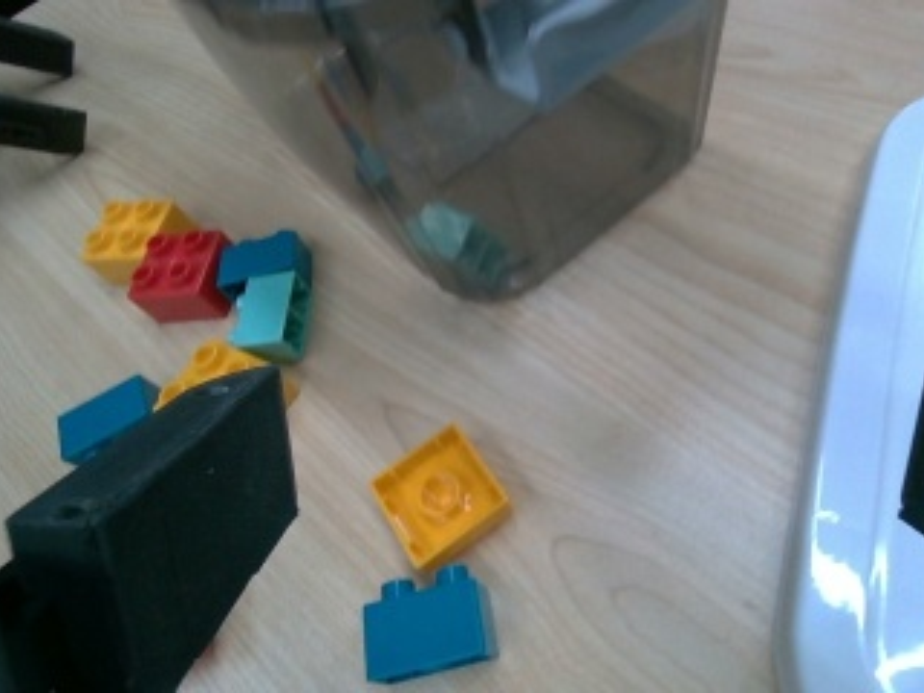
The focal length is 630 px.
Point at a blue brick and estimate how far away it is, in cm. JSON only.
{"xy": [428, 628], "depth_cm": 16.2}
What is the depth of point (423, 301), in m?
0.237
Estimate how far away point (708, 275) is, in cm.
22.1
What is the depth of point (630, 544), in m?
0.178
